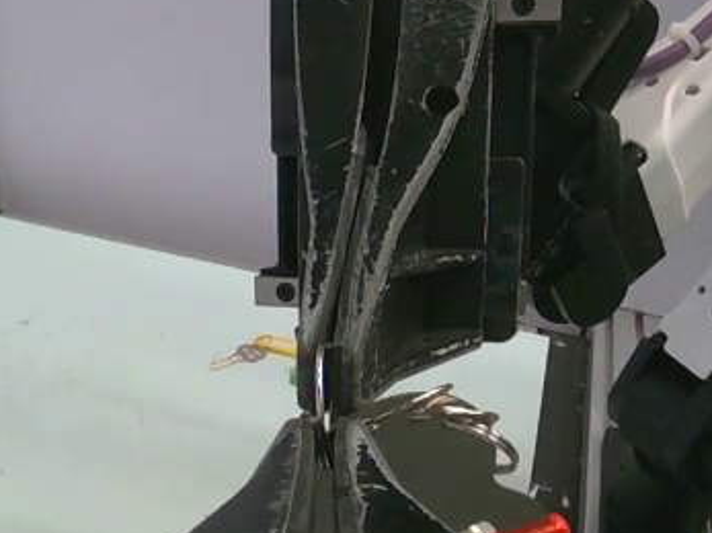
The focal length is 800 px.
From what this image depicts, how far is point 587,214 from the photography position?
0.324m

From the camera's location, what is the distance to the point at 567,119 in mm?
309

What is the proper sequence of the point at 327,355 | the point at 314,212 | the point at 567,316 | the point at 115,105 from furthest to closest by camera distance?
the point at 115,105, the point at 567,316, the point at 314,212, the point at 327,355

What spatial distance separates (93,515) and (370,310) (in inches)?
17.11

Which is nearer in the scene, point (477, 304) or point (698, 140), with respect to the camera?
point (477, 304)

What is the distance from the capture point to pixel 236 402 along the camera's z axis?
0.649 m

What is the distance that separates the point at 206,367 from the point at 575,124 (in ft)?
1.482

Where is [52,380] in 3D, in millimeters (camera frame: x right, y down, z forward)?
(-252, 94, 650)

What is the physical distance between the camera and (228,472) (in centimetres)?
57.6

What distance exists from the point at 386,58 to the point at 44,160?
81.4 centimetres

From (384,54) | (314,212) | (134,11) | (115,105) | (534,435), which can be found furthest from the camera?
(115,105)

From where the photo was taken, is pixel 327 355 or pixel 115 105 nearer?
pixel 327 355

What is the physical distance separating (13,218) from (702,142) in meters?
0.844

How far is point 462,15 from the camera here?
0.206 metres

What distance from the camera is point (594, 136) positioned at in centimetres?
31.6

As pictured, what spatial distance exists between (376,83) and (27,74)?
789mm

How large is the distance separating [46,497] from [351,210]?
448 mm

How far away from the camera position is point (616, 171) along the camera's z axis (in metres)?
0.326

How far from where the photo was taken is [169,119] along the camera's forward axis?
0.868 metres

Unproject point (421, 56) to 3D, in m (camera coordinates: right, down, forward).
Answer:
(0.016, -0.052, 0.204)

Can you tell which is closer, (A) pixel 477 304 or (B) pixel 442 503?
(B) pixel 442 503

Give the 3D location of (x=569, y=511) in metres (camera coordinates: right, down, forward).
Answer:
(0.158, 0.182, 0.584)

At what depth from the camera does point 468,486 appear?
16.4 cm
